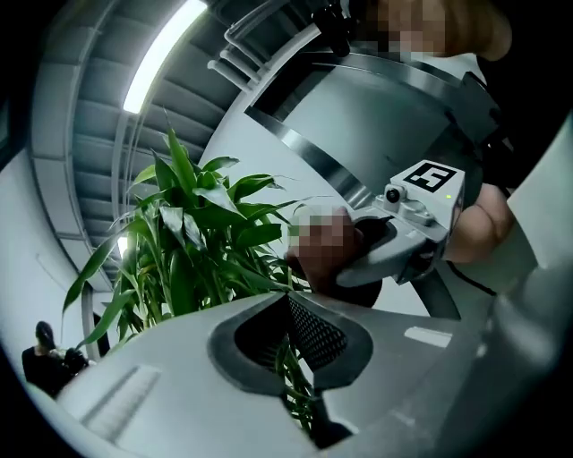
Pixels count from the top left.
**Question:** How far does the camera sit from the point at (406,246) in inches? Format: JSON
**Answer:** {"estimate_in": 3.9}

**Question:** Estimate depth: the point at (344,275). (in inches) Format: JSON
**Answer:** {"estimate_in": 4.0}

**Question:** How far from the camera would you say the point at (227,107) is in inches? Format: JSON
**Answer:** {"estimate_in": 51.8}

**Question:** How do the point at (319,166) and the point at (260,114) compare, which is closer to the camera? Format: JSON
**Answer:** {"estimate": "point at (319,166)"}

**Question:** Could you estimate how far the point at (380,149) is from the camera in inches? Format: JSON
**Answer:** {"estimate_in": 17.7}

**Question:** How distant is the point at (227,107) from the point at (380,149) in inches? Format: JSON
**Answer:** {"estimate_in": 73.8}

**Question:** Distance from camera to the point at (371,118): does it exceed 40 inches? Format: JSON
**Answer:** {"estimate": false}

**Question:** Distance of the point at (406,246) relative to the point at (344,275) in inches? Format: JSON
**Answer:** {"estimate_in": 2.6}

